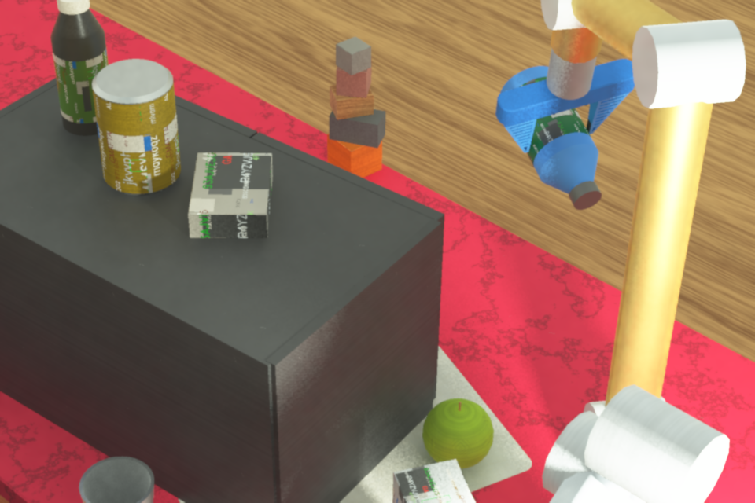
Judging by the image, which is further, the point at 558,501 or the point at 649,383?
the point at 649,383

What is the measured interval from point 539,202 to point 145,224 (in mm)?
1561

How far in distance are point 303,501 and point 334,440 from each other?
62 millimetres

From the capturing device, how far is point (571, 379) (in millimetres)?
1602

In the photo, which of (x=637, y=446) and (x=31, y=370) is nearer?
(x=637, y=446)

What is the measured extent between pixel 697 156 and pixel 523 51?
214.2 cm

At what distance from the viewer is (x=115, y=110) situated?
1378mm

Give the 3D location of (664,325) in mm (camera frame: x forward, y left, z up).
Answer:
(1301, -246, -64)

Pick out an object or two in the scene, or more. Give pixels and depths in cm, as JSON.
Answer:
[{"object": "bottle", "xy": [78, 64], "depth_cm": 146.5}, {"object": "box", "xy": [231, 196], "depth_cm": 139.3}]

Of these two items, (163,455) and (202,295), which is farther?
(163,455)

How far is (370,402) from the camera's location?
1.43 metres

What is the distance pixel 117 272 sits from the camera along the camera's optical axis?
4.431 feet

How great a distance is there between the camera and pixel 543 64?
3.26 m

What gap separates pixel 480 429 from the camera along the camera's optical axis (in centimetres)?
146.6

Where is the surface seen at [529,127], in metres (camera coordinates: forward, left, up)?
(1.502, -0.150, 0.122)

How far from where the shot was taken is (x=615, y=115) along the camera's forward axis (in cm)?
311.0

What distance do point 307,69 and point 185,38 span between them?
0.30m

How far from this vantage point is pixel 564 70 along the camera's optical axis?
1430 mm
